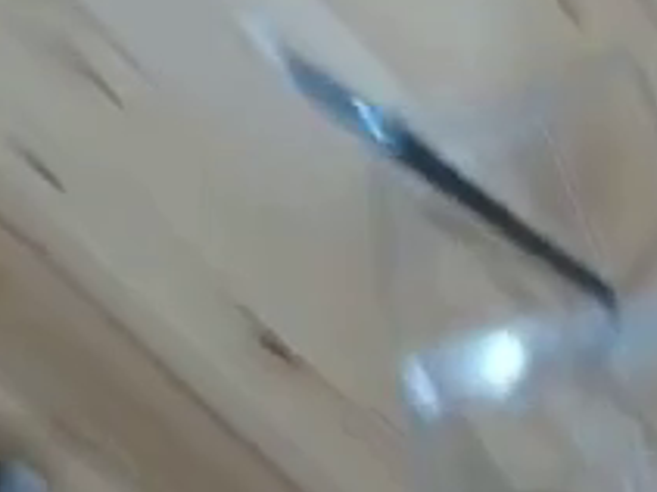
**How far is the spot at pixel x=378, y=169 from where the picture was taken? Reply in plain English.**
From where the picture was taken, the spot at pixel x=378, y=169 is about 27 cm away.

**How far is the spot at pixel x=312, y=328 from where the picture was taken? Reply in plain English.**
From where the picture was taken, the spot at pixel x=312, y=328 is about 27 cm away.

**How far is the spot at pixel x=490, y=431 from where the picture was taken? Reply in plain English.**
From where the picture was taken, the spot at pixel x=490, y=431 is about 27 cm away.

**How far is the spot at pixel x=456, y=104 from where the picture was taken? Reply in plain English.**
From where the picture was taken, the spot at pixel x=456, y=104 is about 27 cm away.

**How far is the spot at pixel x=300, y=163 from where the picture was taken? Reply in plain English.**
From where the picture was taken, the spot at pixel x=300, y=163 is about 27 cm away.

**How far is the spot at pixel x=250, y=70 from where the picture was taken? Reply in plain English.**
From where the picture was taken, the spot at pixel x=250, y=70 is about 27 cm away.

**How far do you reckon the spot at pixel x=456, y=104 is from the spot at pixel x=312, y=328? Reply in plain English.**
The straight-line distance between the spot at pixel x=456, y=104 and the spot at pixel x=312, y=328 is 7 cm.

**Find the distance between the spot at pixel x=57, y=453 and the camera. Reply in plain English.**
In this image, the depth of the spot at pixel x=57, y=453 is roughly 27 cm.

